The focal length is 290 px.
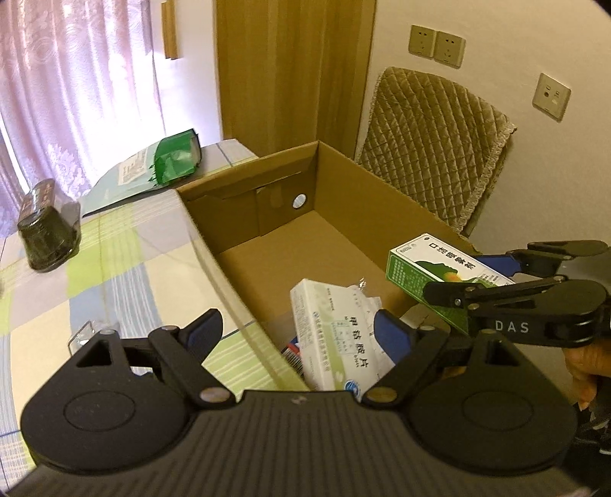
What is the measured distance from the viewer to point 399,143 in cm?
74.2

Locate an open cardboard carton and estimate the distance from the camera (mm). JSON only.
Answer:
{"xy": [343, 183], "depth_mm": 383}

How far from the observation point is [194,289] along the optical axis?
360 millimetres

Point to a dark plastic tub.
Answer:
(47, 229)

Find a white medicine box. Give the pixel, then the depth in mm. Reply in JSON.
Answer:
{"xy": [332, 344], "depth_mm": 224}

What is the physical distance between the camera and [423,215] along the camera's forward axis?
0.289m

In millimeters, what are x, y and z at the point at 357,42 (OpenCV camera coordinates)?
(172, -600, 682)

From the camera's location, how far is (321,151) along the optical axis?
15.39 inches

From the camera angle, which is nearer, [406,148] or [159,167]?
[159,167]

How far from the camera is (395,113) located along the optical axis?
0.713 meters

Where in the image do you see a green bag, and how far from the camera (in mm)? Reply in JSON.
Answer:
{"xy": [175, 160], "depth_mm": 481}

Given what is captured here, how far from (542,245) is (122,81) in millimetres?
1483

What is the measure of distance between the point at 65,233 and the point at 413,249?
0.524 m

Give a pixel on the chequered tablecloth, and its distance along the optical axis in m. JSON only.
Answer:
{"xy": [114, 267], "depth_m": 0.372}

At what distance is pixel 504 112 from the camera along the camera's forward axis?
504 mm

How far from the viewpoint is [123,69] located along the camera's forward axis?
3.035 ft

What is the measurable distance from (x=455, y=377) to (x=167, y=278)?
0.383m

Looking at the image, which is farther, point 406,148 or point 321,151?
point 406,148

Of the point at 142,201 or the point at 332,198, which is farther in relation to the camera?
the point at 142,201

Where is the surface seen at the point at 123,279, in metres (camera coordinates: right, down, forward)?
(-0.260, 0.052, 0.360)

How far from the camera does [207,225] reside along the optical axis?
14.06 inches

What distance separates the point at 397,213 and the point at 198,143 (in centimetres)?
45.1
